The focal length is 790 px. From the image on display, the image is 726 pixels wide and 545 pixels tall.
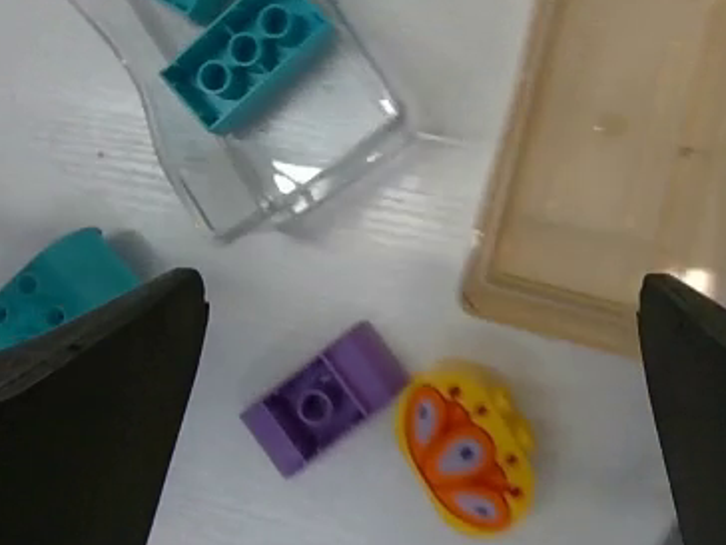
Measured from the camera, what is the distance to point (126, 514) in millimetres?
124

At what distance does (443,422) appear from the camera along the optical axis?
0.290 metres

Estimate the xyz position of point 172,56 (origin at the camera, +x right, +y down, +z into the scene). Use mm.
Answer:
(-80, -91, 332)

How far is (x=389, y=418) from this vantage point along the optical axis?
0.325 meters

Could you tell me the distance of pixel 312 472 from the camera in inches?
13.09

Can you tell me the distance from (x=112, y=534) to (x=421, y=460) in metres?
0.185

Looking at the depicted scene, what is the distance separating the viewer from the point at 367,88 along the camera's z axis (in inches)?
12.53

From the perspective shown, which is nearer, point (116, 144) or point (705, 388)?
point (705, 388)

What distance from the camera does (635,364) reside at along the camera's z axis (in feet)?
1.004

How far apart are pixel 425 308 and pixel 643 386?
92 millimetres

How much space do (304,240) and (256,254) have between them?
21 millimetres

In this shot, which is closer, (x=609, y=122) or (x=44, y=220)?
(x=609, y=122)

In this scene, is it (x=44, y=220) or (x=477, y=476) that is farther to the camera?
(x=44, y=220)

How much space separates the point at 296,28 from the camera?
301mm

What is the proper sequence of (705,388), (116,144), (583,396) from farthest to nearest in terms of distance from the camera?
(116,144), (583,396), (705,388)

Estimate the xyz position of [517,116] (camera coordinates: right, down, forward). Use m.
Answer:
(0.062, -0.062, 0.306)

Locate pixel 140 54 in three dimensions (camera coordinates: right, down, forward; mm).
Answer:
(-94, -92, 335)

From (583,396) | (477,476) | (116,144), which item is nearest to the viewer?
(477,476)

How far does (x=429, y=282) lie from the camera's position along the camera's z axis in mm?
319

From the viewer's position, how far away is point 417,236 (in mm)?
319

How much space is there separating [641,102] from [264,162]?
0.156 m

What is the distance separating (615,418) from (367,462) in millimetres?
101

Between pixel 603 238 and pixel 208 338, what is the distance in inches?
6.57
